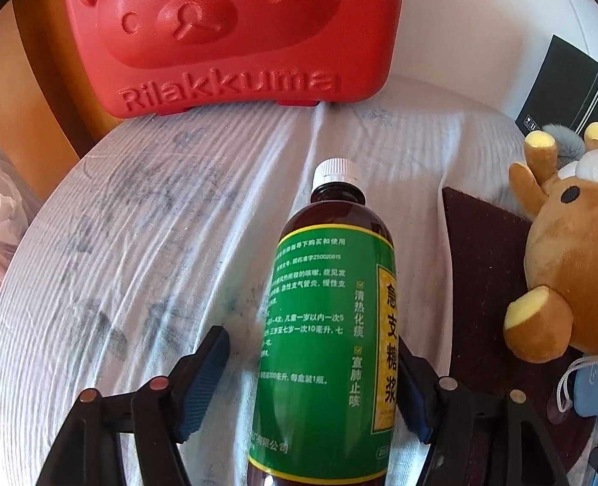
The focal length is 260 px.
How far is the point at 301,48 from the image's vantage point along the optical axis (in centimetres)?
15.4

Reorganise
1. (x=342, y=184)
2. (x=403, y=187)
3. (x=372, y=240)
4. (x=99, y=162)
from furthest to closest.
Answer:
(x=99, y=162)
(x=403, y=187)
(x=342, y=184)
(x=372, y=240)

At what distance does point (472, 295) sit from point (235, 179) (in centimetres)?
15.8

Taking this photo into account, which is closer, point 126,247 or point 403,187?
point 126,247

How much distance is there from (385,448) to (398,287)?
81 millimetres

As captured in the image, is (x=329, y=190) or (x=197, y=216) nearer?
(x=329, y=190)

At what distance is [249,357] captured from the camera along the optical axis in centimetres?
10.8

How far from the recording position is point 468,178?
0.173 m

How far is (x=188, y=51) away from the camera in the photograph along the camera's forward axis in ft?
0.478

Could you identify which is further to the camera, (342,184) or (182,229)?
(182,229)

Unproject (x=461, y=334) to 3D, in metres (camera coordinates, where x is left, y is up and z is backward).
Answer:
(-0.079, -0.043, -0.104)

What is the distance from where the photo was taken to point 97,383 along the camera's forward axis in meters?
0.095

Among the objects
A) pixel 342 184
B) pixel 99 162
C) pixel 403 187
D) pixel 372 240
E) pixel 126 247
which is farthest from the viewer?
pixel 99 162

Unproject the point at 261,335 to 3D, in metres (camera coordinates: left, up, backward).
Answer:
(0.017, -0.042, -0.113)

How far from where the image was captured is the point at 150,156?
18.9 cm

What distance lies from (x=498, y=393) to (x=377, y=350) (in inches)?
3.32

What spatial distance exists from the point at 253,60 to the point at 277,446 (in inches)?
8.87

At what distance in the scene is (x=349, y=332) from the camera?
0.072 m

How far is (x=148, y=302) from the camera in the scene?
0.399 ft

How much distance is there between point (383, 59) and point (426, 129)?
0.079 metres

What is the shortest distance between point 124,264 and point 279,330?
11.6 cm

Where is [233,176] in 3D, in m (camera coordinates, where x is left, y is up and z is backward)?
(0.044, 0.045, -0.169)

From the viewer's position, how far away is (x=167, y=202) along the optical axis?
159 mm
